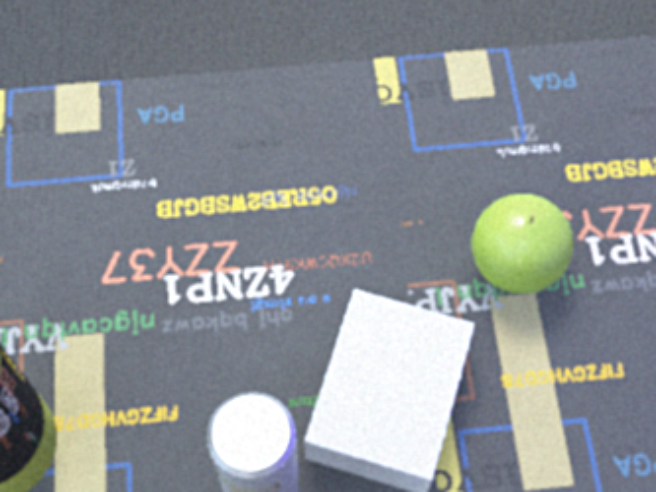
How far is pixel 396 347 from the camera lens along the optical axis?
2.479ft

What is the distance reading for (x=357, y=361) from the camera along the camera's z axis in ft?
2.463

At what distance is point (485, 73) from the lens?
0.914 m

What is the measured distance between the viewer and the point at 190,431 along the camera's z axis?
2.543 feet

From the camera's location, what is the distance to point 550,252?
77.2cm

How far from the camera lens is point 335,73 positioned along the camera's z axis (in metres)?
0.913
